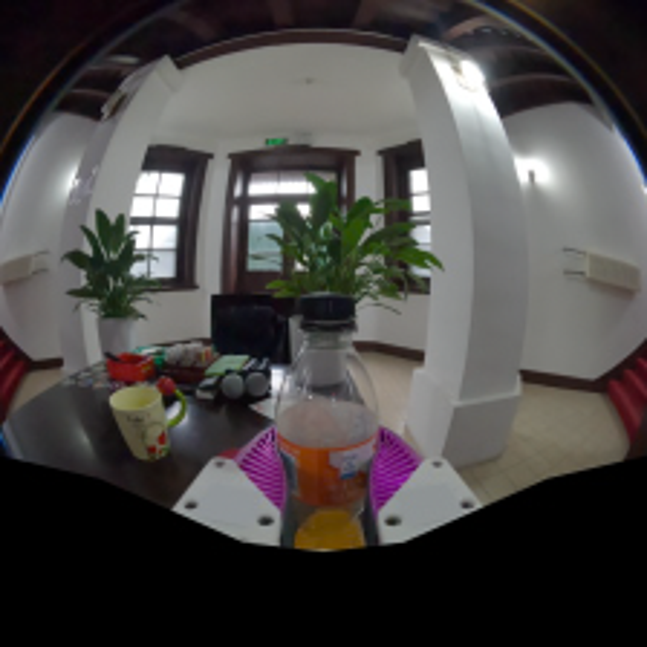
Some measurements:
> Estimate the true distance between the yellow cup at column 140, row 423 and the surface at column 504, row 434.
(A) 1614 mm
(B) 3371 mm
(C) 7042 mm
(A) 1614 mm
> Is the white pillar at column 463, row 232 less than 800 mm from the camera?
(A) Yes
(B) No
(B) No
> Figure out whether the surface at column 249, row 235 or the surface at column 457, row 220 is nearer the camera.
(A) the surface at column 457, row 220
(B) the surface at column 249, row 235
(A) the surface at column 457, row 220
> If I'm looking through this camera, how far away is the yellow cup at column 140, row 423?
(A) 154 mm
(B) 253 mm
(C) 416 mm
(B) 253 mm
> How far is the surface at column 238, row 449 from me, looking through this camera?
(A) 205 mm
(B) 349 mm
(B) 349 mm
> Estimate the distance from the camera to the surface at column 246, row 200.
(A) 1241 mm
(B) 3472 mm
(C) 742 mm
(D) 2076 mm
(B) 3472 mm
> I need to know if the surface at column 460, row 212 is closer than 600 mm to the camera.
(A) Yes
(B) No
(B) No
